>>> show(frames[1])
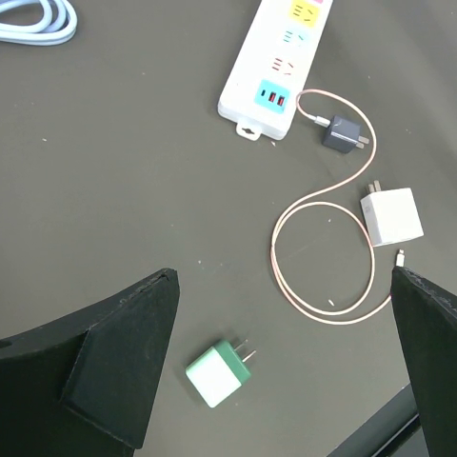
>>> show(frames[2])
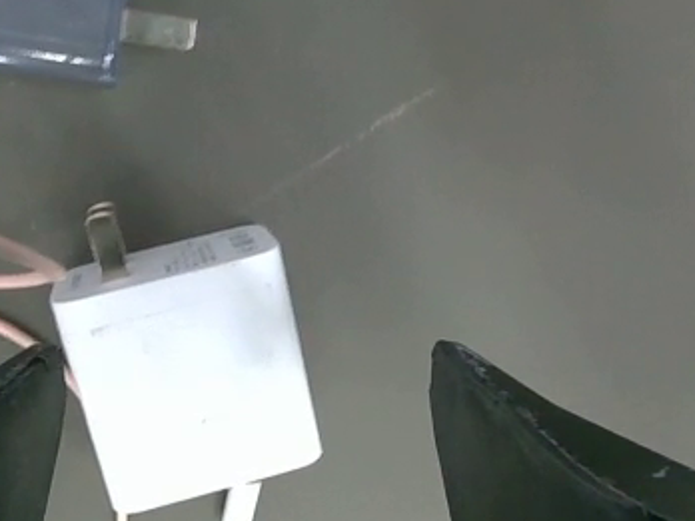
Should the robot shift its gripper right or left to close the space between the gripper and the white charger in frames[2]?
left
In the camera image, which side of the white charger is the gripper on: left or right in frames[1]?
left
